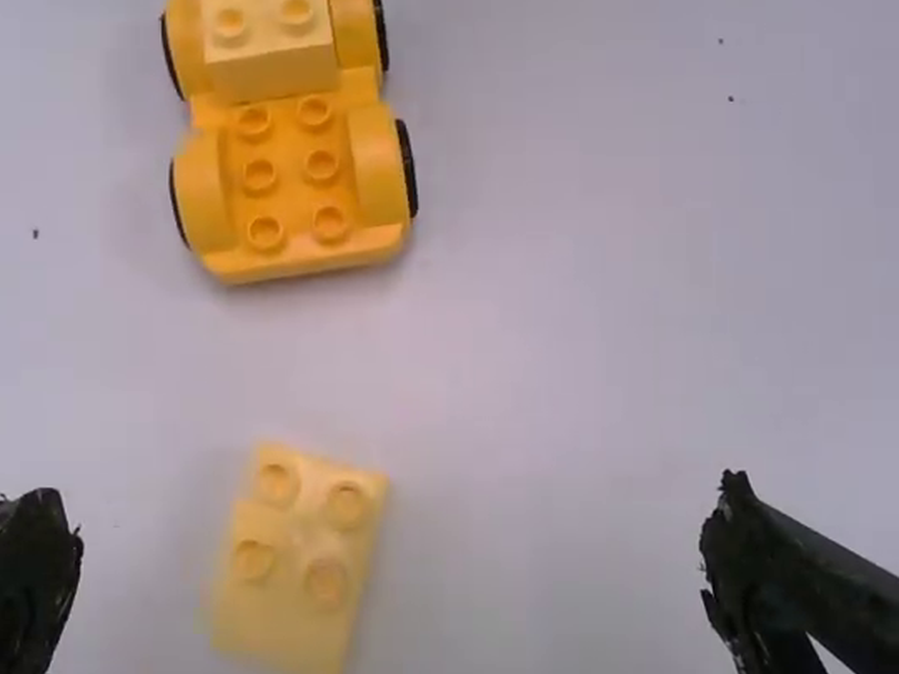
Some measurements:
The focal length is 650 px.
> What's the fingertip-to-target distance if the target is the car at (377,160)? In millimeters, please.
~89 millimeters
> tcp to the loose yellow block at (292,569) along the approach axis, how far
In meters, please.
~0.028 meters
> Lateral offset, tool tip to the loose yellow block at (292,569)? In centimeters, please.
1.9 centimeters left
